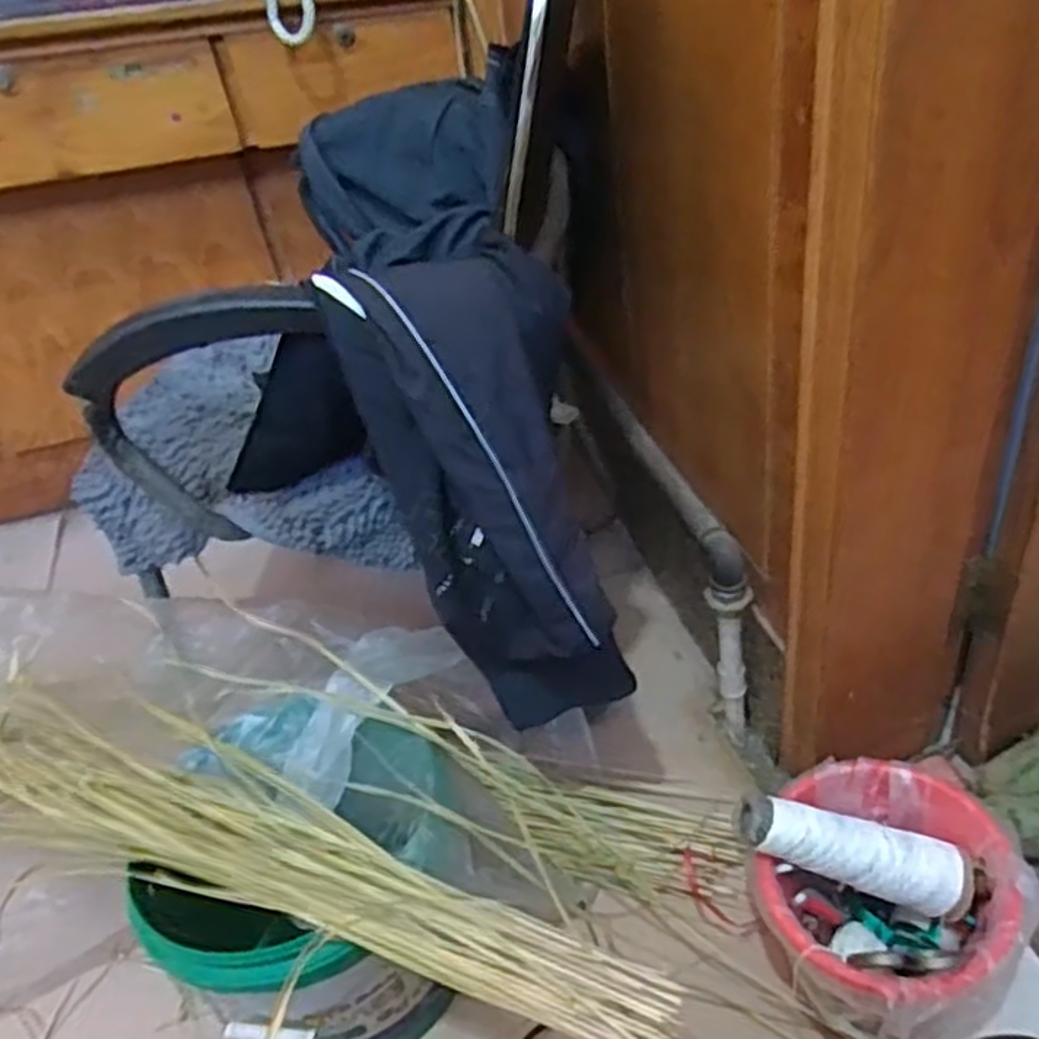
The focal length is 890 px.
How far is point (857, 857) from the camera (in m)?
0.766
